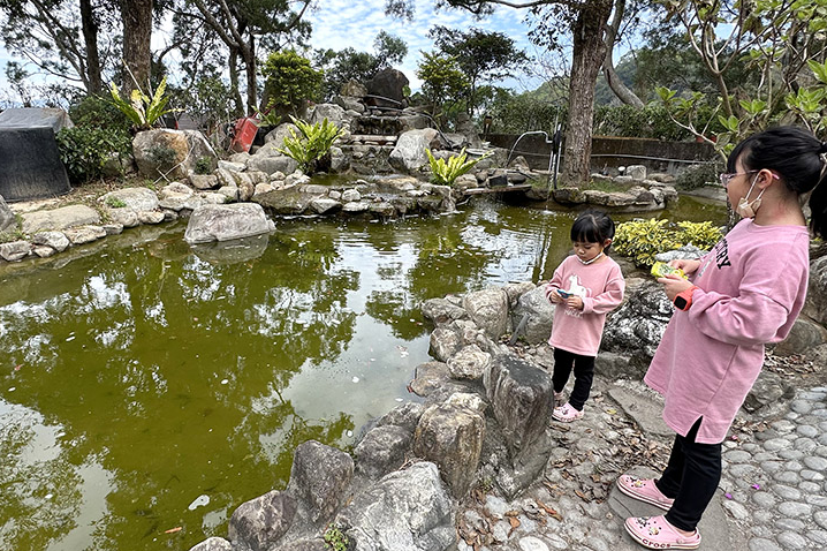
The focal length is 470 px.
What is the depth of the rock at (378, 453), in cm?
204.7
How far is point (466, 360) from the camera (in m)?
2.975
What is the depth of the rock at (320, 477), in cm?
184.6
